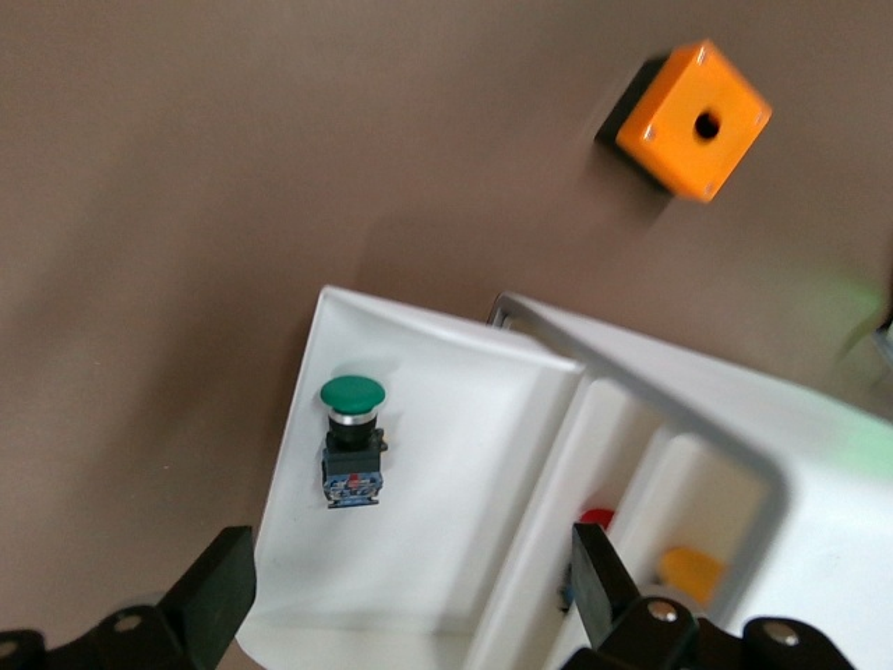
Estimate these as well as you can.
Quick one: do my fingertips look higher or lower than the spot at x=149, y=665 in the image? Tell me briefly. In the image, the fingertips appear higher than the spot at x=149, y=665.
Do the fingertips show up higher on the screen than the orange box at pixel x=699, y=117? No.
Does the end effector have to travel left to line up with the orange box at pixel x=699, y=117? no
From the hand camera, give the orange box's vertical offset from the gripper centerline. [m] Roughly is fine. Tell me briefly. About 0.19 m up.
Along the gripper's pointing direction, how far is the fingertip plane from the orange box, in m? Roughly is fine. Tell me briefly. 0.23 m ahead.
